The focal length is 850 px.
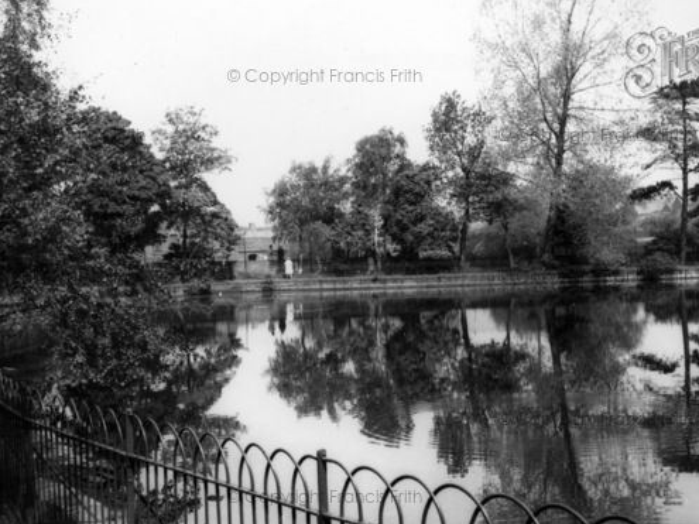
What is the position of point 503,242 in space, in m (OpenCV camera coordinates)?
(10.29, -1.32, 57.22)

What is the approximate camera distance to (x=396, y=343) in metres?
22.8

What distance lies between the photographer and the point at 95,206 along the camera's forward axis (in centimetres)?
1255

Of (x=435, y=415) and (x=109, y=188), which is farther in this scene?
(x=435, y=415)

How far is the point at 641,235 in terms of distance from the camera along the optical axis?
195 ft

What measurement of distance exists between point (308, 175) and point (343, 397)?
51.8m

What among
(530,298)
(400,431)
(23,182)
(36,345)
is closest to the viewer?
(23,182)

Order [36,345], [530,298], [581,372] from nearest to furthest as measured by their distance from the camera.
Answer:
[581,372]
[36,345]
[530,298]

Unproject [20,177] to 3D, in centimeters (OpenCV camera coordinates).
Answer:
(-317, -82, 812)

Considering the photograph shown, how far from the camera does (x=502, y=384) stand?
15630 mm

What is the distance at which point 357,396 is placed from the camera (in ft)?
49.2

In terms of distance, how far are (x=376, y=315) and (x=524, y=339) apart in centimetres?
1033

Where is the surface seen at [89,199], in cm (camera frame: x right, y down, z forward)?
(-282, -67, 914)

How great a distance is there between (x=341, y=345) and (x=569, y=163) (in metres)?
24.0

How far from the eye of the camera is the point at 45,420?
18.3 feet

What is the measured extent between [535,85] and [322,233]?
22.2 m

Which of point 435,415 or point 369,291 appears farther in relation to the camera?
point 369,291

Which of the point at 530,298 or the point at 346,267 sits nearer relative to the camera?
the point at 530,298

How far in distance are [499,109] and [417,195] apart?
47.0ft

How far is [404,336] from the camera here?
24.5 meters

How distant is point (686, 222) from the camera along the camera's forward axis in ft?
152

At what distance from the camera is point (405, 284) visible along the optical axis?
162 feet

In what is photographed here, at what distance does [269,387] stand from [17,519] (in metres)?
10.5
